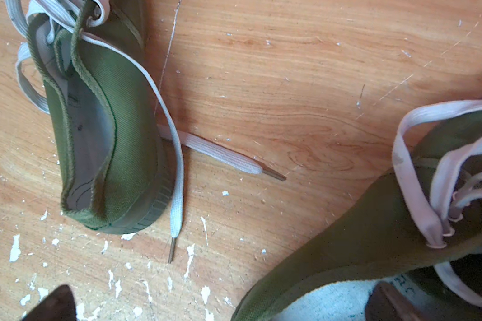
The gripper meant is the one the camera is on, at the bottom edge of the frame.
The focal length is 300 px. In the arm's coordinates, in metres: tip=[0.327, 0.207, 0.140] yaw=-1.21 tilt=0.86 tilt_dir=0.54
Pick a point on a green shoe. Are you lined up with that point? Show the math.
Green shoe: pixel (120, 188)
Going straight down, the gripper lands at: (255, 281)
Gap right in the picture ≈ -0.082 m
Gap up in the picture ≈ 0.048 m
Picture right, in the arm's axes = (cos(yaw), sin(yaw)) = (cos(-1.21), sin(-1.21)) = (0.353, -0.936)
Picture up, in the arm's axes = (-sin(yaw), cos(yaw)) = (0.936, 0.353)
Move = gap right × picture right + gap up × picture up = -0.082 × (0.353, -0.936) + 0.048 × (0.936, 0.353) = (0.016, 0.094) m
New position = tip + move = (0.327, 0.207) + (0.016, 0.094) = (0.343, 0.301) m
Length of the move = √(0.016² + 0.094²) = 0.095 m
Lined up (within 0.02 m)? 0.095 ≥ 0.02, so no
